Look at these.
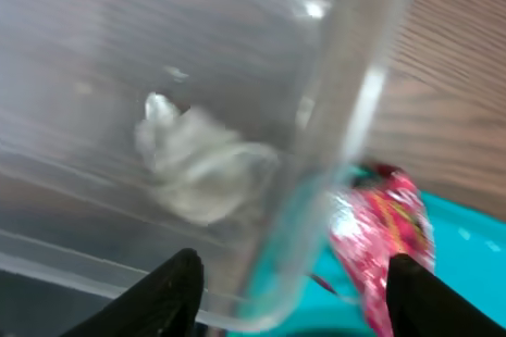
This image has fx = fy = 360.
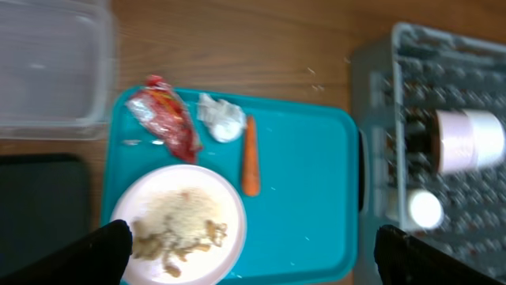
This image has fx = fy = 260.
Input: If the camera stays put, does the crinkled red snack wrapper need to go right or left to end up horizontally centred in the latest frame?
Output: right
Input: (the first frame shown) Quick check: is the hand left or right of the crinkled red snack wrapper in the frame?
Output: left
